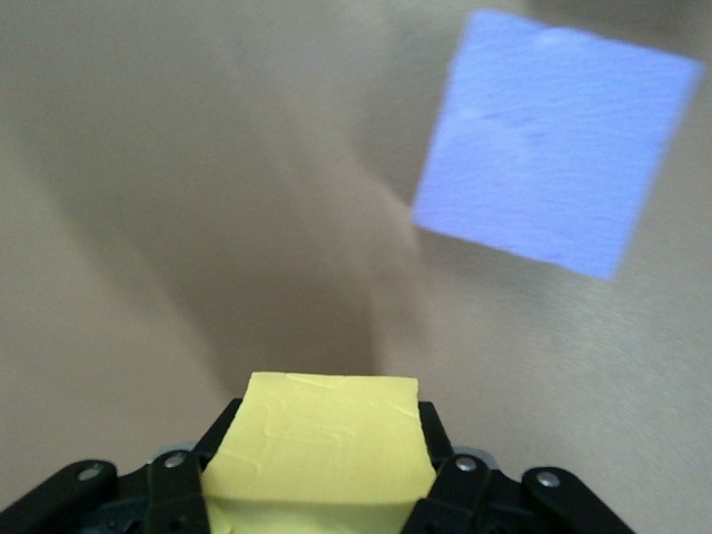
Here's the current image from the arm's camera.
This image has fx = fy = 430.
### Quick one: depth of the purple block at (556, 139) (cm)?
11.3 centimeters

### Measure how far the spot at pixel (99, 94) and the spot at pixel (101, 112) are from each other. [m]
0.008 meters

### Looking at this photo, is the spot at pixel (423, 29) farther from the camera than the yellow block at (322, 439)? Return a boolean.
true

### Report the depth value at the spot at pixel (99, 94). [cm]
19.0 centimeters

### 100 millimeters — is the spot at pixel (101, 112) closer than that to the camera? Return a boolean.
false

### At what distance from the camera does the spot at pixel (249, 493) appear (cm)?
10.9 centimeters

